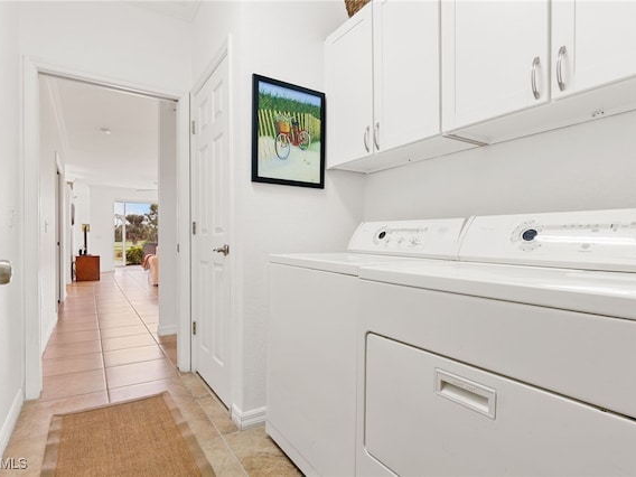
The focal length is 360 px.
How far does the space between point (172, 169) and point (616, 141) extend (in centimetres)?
322

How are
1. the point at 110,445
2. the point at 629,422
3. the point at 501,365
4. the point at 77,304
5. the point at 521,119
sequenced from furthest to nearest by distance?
the point at 77,304 → the point at 110,445 → the point at 521,119 → the point at 501,365 → the point at 629,422

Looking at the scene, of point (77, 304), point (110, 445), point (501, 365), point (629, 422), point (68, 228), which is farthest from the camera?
point (68, 228)

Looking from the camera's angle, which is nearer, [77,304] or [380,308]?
[380,308]

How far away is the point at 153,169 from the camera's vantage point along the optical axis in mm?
7982

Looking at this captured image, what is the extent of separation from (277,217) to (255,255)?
0.79 feet

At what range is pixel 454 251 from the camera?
1489 millimetres

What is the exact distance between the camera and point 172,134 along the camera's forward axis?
10.8 ft

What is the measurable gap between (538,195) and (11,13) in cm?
277

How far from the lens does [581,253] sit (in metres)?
1.11

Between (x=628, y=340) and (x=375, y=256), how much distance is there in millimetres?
1182

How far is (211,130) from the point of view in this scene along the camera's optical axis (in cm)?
224

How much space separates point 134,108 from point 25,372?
3.10m

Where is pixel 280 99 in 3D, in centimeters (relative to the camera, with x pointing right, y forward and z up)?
(-20, 193, 76)

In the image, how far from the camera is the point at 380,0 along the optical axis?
67.1 inches

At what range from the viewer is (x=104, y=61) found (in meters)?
2.30

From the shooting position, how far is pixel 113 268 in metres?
10.0

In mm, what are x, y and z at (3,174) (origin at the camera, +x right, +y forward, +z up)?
(-1569, 1738, 321)

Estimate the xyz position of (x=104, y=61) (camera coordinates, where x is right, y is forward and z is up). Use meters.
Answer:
(-1.40, 2.30, 1.16)

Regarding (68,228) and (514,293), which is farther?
(68,228)

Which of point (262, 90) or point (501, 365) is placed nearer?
point (501, 365)

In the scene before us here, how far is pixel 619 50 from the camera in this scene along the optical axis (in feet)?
3.29

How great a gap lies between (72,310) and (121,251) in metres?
7.45
